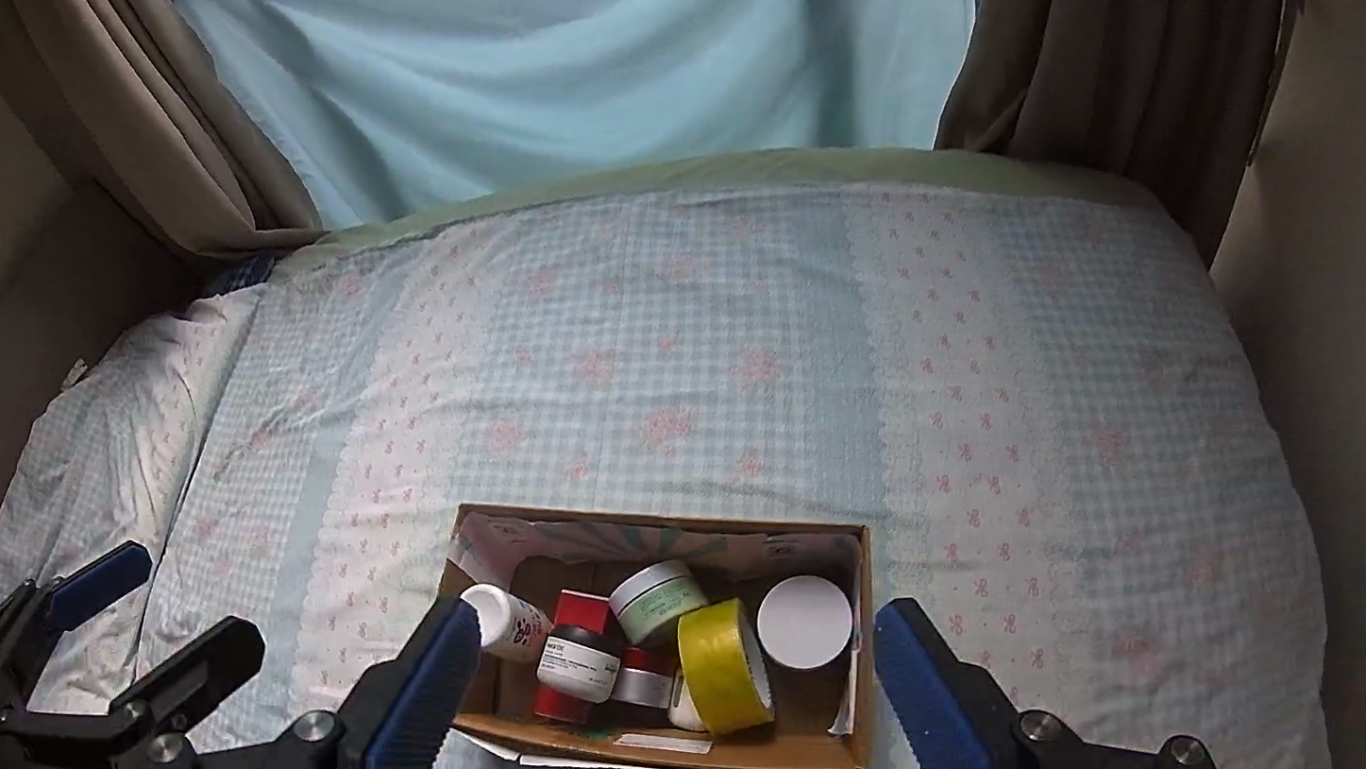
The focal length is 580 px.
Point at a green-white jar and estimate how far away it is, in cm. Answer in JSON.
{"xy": [659, 602], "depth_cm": 41.3}
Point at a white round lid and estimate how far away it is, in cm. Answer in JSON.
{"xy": [805, 623], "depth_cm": 39.5}
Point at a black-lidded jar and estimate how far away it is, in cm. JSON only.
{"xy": [581, 658], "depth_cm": 37.8}
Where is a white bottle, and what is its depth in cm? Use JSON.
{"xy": [506, 621], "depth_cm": 38.5}
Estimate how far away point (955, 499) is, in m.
0.457
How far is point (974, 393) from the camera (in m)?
0.493
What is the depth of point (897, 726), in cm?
39.3
